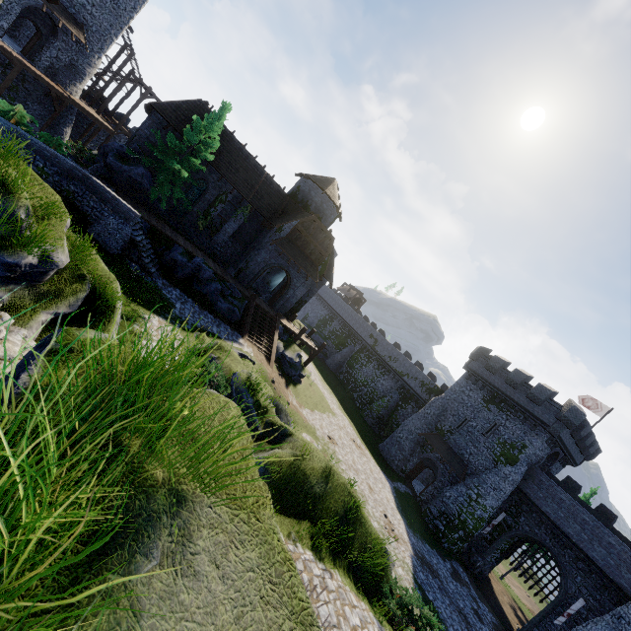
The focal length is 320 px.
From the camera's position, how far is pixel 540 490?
2881cm

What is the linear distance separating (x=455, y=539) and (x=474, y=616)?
665 centimetres

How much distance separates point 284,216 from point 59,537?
3028cm

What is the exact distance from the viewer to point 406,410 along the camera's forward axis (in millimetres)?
42156

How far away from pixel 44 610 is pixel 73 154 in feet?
120

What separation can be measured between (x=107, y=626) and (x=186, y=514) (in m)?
0.65

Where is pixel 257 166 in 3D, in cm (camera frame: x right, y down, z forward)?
(-527, -1366, 2884)

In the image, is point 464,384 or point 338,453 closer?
point 338,453

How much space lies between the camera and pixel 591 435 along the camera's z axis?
98.0 ft

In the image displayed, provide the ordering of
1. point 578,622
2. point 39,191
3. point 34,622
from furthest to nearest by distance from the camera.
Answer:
point 578,622
point 39,191
point 34,622

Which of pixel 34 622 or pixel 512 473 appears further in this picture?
pixel 512 473

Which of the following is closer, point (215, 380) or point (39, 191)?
point (39, 191)

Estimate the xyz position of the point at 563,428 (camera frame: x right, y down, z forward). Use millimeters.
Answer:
(21896, 9968, 27859)

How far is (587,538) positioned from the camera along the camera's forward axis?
2539 centimetres

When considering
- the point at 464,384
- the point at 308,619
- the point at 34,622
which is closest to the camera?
the point at 34,622

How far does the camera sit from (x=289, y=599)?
1987 mm

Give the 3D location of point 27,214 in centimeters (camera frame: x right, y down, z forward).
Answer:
(-606, -212, 663)

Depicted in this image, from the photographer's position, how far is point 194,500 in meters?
2.07

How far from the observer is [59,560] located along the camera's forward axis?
138 centimetres

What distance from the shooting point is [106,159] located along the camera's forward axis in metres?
20.9

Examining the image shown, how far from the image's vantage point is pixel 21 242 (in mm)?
6238

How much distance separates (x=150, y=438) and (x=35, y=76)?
129ft

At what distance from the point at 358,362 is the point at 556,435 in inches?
1128
